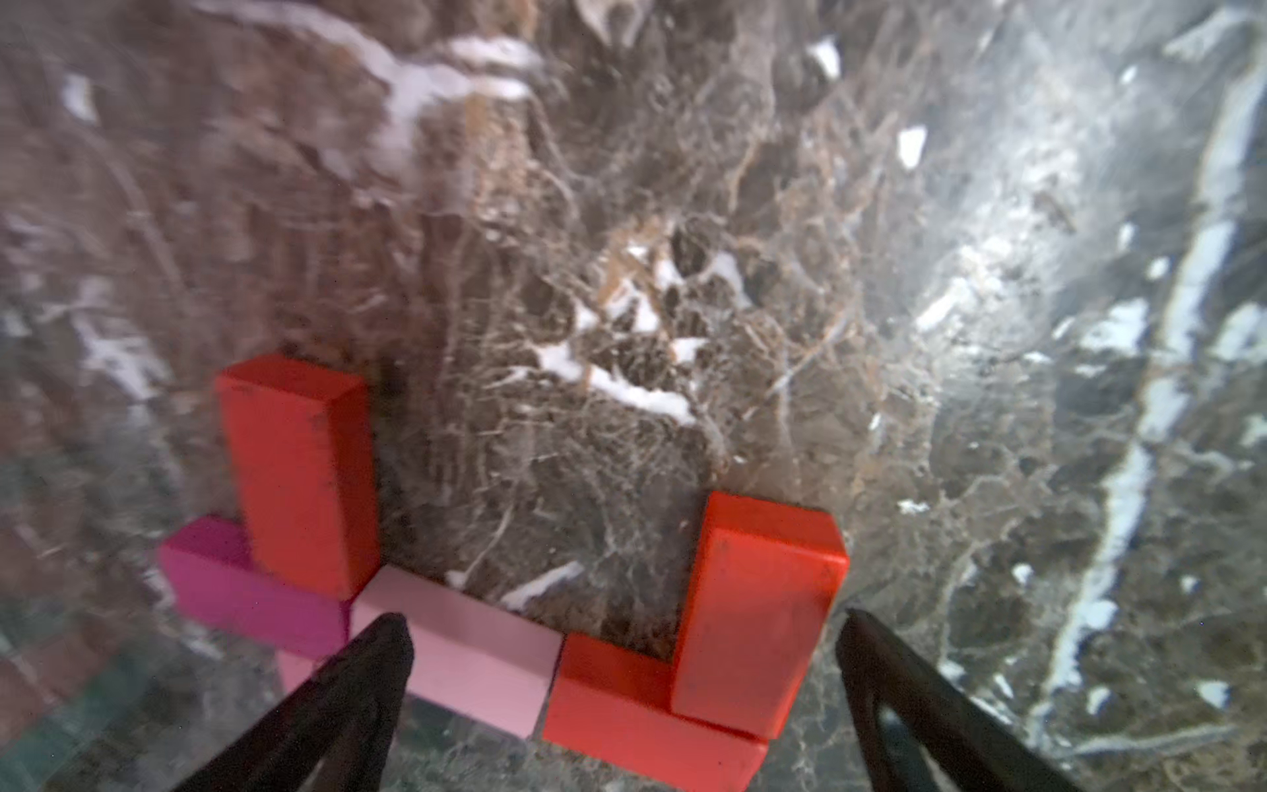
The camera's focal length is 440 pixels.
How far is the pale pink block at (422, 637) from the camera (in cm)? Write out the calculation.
True size ≈ 6.1 cm
Endpoints: (352, 609), (550, 690)
Size in pixels = √((550 - 352)² + (690 - 609)²) = 214 px
Depth = focal length × true size / size in pixels = 440 × 6.1 / 214 = 12.5 cm
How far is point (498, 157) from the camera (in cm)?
8.9
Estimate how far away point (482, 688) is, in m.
0.130
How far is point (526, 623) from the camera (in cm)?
13.4
